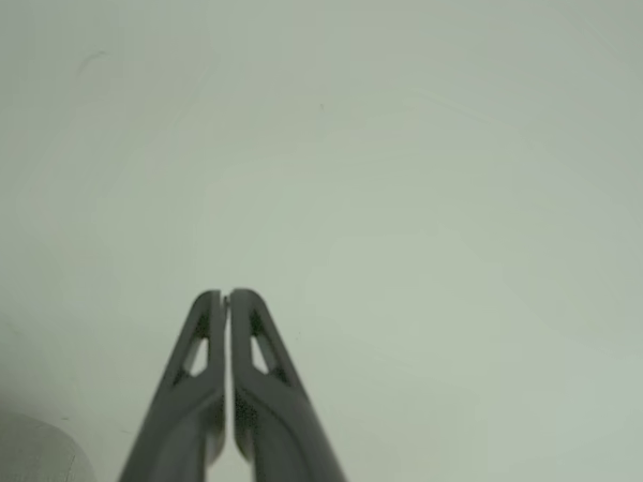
Camera-to-spot at pixel (419, 408) range? Answer in centimetres. Write numbers in words.
Answer: Seventy-eight centimetres
What's the distance from my viewpoint to the spot at pixel (111, 242)? Answer in centimetres. Write numbers in words.
Answer: Fifty-nine centimetres
How far off is the spot at pixel (69, 300) from whoever took this picture? Answer in centimetres. Write numbers in words.
Answer: Sixty-two centimetres
I need to know if the spot at pixel (445, 38) is closer than 90 centimetres to the camera.
Answer: Yes
What's the camera depth reading for the spot at pixel (483, 443)? Answer in centimetres. Write numbers in words.
Answer: Eighty-three centimetres
How far away does the spot at pixel (59, 110) sit from the point where this was shot? Answer in centimetres. Write numbers in words.
Answer: Forty-nine centimetres
Depth reading at the spot at pixel (140, 202)? Answer in centimetres. Write numbers in words.
Answer: Fifty-six centimetres
